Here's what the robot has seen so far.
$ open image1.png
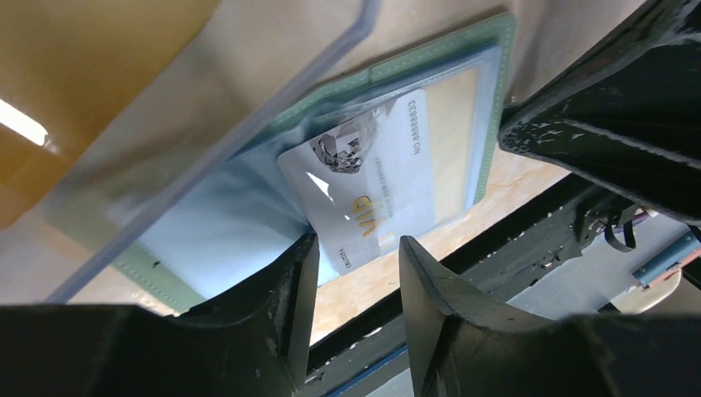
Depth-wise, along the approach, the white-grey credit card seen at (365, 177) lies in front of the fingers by 1.6 cm.
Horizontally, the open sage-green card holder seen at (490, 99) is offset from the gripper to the right.
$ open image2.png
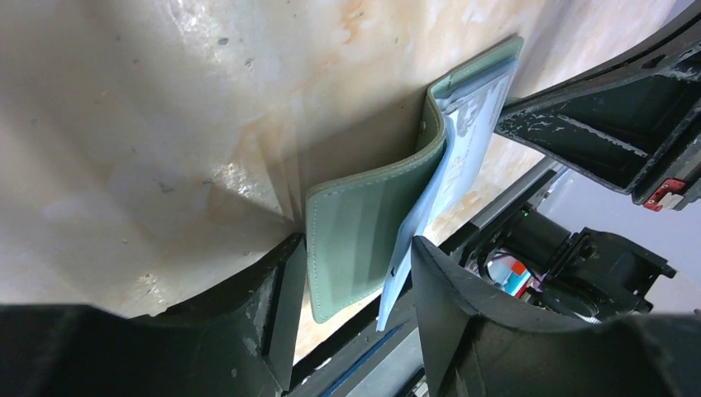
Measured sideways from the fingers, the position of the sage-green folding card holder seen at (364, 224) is 0.3 cm right.
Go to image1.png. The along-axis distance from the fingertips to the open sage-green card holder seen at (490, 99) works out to 4.3 cm.
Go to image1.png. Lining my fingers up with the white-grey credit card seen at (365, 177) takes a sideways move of 0.3 cm right.
